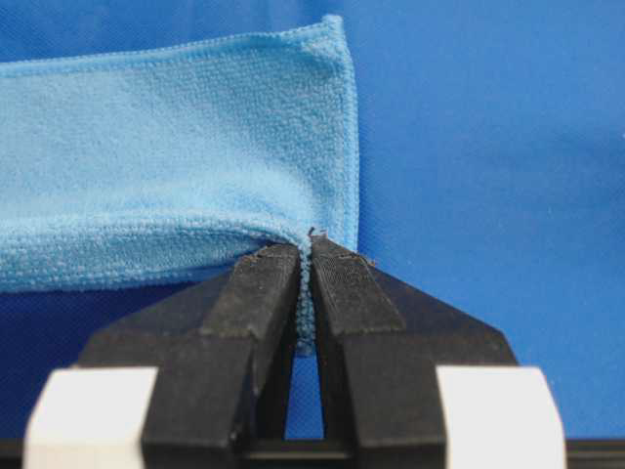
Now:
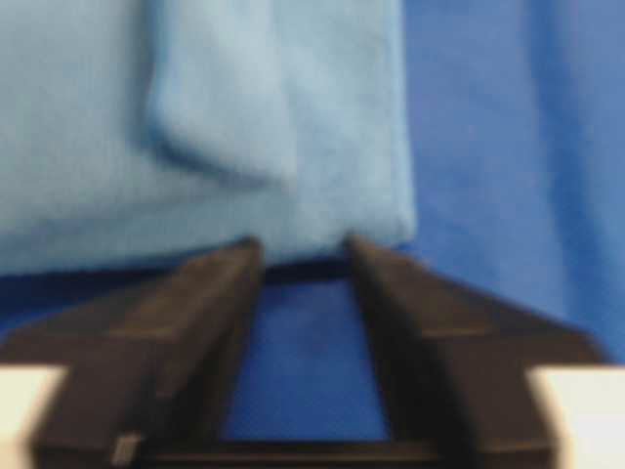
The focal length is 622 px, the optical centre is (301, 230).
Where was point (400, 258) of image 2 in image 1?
on the gripper
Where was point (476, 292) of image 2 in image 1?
on the gripper
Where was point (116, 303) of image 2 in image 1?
on the gripper
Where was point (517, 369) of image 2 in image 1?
on the gripper
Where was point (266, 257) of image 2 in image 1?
moved
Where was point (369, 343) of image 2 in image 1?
on the gripper
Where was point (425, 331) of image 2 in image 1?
on the gripper
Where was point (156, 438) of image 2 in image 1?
on the gripper
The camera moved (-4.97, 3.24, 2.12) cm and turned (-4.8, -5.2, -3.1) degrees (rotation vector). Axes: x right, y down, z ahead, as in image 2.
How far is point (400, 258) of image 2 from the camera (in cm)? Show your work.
In image 1: it moves with the camera, so can't triangulate
Depth by eye ≈ 13.2 cm
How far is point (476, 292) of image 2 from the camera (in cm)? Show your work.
In image 1: it moves with the camera, so can't triangulate
Depth by eye ≈ 11.2 cm
